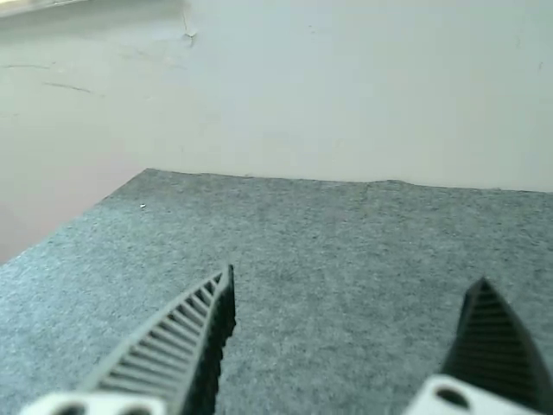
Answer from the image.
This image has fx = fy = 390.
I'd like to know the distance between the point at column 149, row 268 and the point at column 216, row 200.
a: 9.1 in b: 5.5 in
b: 5.5 in
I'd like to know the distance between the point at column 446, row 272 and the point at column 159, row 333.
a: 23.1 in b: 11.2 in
b: 11.2 in
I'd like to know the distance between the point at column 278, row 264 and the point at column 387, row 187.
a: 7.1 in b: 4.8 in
a: 7.1 in
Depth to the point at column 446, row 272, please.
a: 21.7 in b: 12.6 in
b: 12.6 in
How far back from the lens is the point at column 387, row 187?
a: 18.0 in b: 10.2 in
a: 18.0 in
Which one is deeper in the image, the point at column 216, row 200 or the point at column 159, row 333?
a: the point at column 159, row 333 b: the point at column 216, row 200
b: the point at column 216, row 200
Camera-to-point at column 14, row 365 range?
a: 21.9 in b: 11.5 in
b: 11.5 in
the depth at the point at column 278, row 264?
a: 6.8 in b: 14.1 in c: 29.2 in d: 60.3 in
b: 14.1 in
